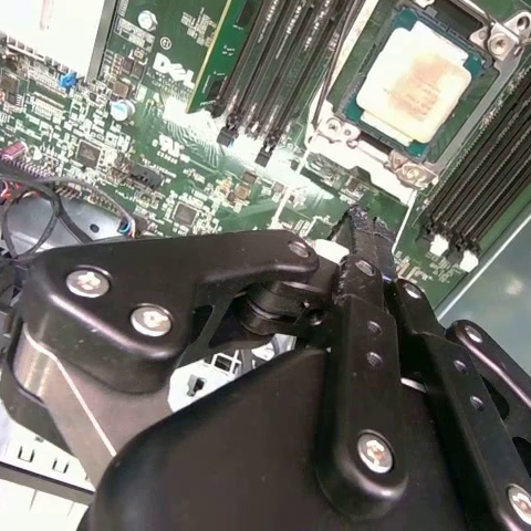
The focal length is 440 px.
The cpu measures 4 centimeters across.
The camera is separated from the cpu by 20 centimeters.
